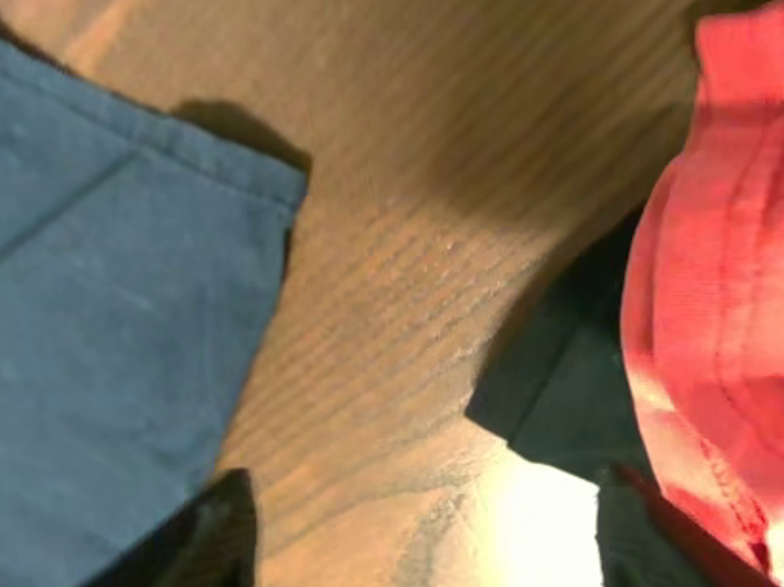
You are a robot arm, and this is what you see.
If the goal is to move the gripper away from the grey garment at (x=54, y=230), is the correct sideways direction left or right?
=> Right.
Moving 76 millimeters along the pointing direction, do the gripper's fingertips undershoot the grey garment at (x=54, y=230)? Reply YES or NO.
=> YES.
